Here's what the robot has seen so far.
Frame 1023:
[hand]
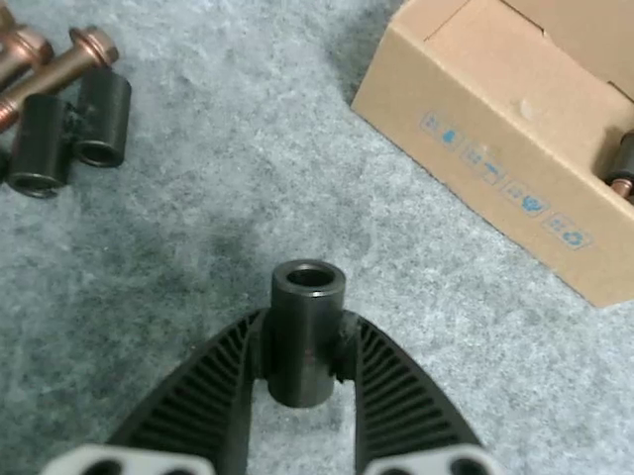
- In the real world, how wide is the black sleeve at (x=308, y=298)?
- 2.0 cm
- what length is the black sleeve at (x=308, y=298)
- 4.0 cm
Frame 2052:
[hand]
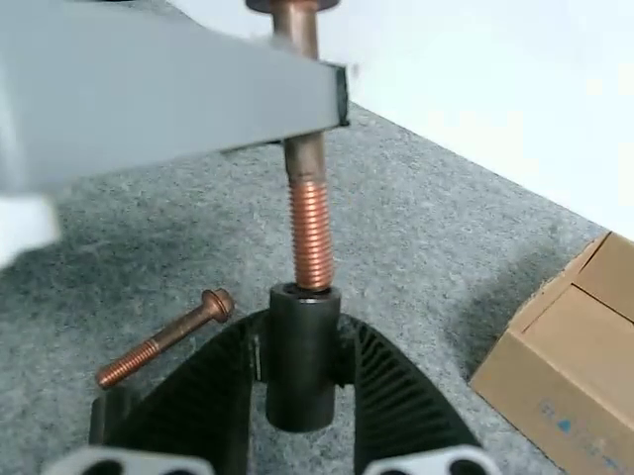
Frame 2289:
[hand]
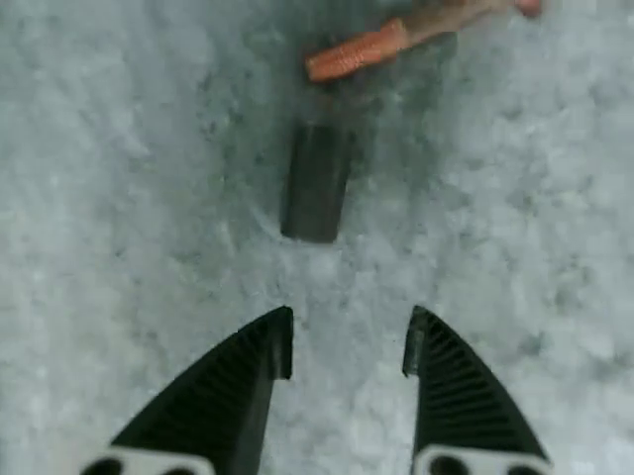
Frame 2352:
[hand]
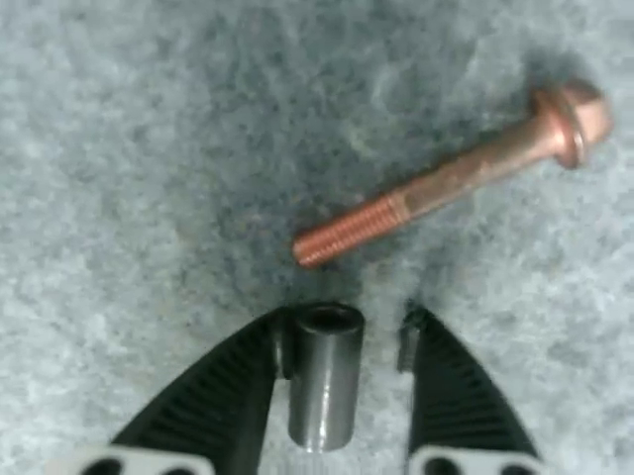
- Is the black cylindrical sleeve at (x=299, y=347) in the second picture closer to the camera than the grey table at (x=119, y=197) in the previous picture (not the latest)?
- yes
